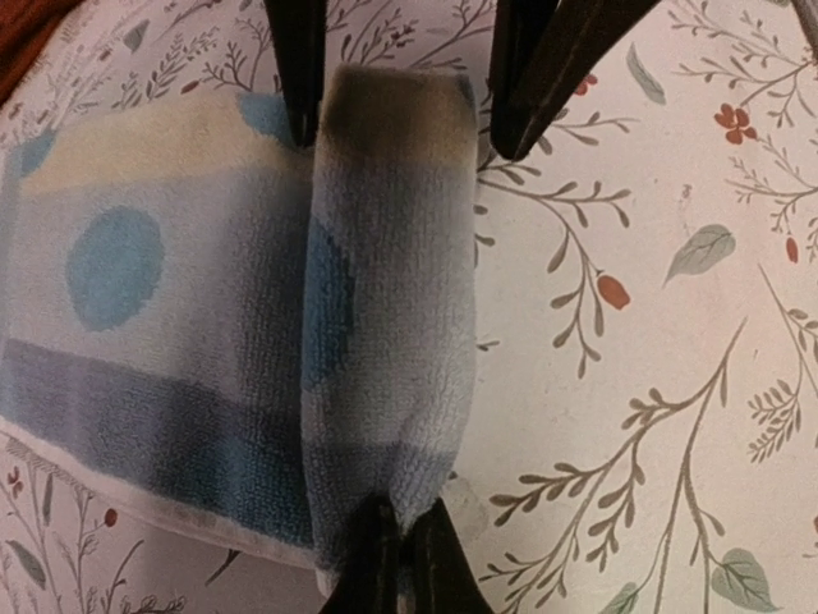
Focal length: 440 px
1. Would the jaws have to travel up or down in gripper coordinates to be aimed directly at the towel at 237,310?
up
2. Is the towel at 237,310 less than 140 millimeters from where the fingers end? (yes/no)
yes
